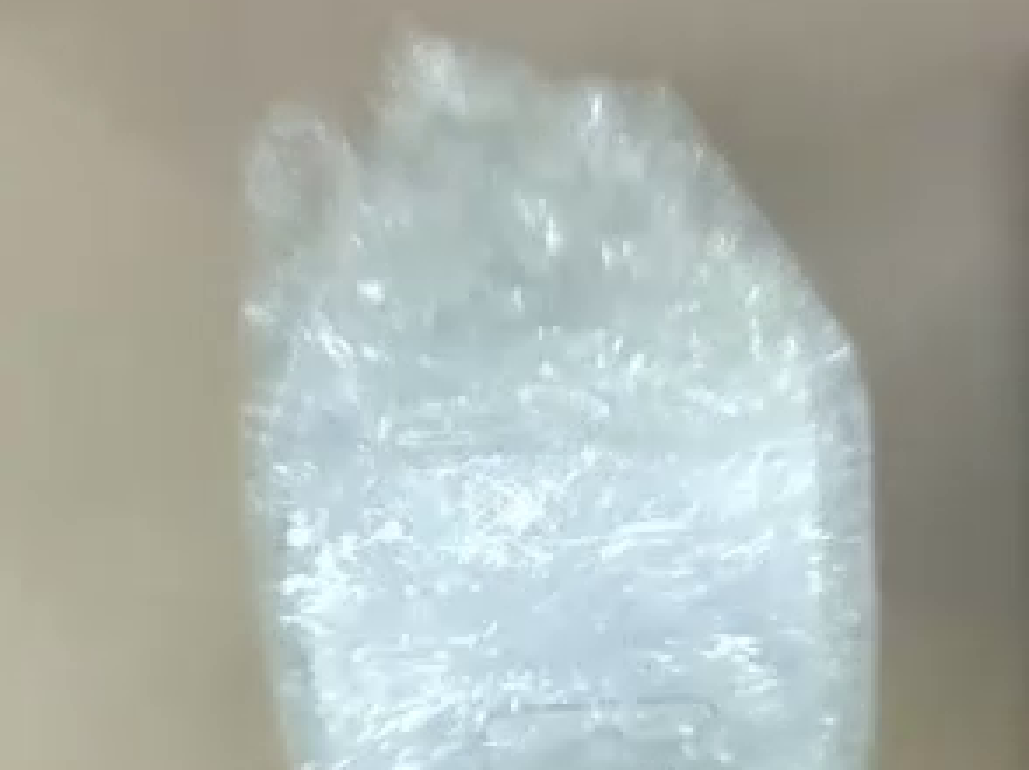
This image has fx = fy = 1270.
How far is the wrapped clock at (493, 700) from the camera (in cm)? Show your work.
True size: about 5.2 cm
Edge pixels: (280, 707), (868, 688)
Size in the image = sqrt((868 - 280)^2 + (707 - 688)^2) = 588 px
Distance from the camera = focal length * true size / size in the image = 1270 * 5.2 / 588 = 11.2 cm
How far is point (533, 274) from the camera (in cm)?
10.2
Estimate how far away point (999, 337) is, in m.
0.240
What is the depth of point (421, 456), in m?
0.105
